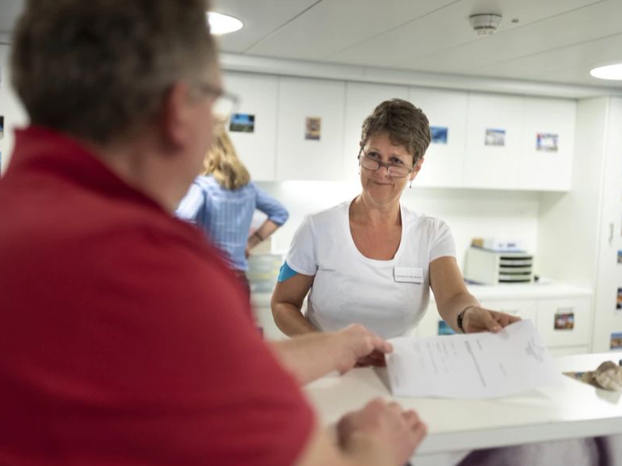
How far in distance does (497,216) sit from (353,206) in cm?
309

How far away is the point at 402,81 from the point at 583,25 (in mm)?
1488

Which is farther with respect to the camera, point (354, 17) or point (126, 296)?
point (354, 17)

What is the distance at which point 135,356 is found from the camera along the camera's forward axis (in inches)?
22.7

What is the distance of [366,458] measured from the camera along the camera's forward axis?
84 centimetres

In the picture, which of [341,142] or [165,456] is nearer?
[165,456]

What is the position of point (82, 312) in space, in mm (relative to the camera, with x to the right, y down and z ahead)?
(-215, 74, 570)

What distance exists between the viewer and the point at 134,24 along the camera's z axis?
616 mm

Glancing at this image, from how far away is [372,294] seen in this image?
6.21 ft

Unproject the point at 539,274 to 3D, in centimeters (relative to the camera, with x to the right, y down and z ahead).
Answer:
(185, 33, 492)

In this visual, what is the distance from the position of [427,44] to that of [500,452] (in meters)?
2.35

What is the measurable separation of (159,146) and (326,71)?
3.16m

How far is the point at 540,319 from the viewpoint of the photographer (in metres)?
4.28

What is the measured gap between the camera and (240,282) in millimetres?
771

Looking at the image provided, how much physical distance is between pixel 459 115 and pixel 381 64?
0.87 metres

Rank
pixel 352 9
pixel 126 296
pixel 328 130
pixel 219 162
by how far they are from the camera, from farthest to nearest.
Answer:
pixel 328 130 → pixel 219 162 → pixel 352 9 → pixel 126 296

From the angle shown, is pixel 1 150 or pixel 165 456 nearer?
pixel 165 456

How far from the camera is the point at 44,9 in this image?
638mm

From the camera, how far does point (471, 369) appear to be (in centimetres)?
124

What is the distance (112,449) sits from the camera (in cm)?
59

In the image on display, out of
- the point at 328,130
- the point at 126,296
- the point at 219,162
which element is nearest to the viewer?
the point at 126,296

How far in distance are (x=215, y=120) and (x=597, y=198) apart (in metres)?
4.15

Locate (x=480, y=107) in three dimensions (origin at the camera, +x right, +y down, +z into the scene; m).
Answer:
(1.19, -0.88, 4.26)
